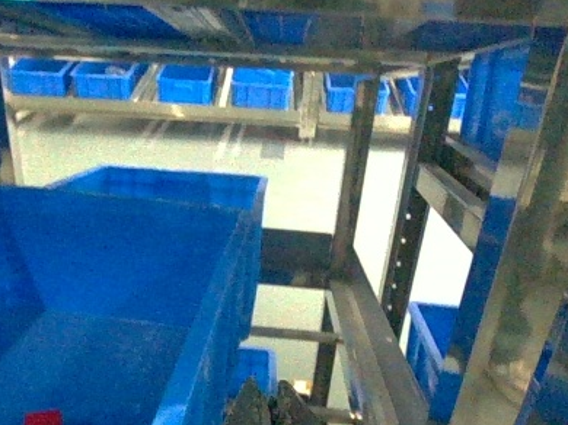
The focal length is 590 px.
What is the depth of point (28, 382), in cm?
61.5
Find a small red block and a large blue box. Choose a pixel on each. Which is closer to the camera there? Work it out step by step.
Small red block: pixel (44, 421), depth ≈ 50.9 cm
Large blue box: pixel (174, 382), depth ≈ 33.1 cm
Comparison: 33.1 < 50.9
Answer: large blue box
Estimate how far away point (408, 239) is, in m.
1.026
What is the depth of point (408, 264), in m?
1.046
